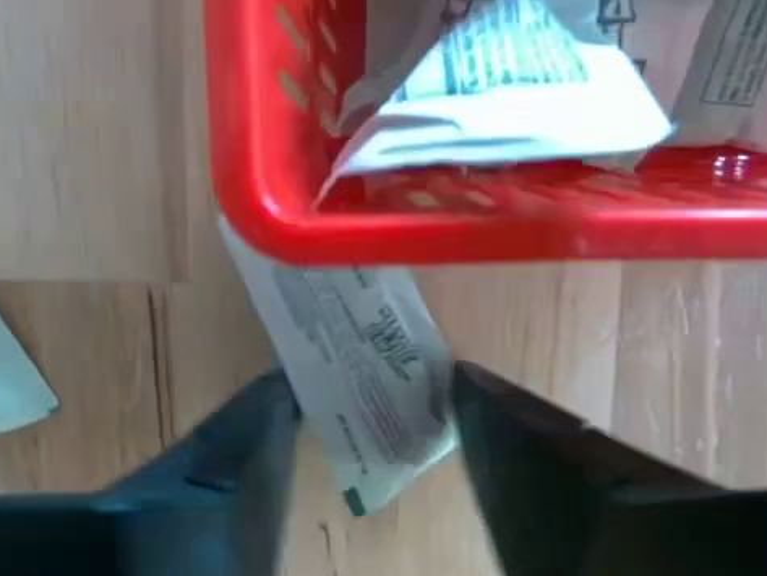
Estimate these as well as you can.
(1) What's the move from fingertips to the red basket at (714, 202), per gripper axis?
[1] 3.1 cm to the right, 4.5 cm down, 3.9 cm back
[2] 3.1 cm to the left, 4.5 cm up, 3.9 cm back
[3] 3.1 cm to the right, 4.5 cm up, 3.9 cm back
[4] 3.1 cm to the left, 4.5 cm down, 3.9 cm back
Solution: [3]
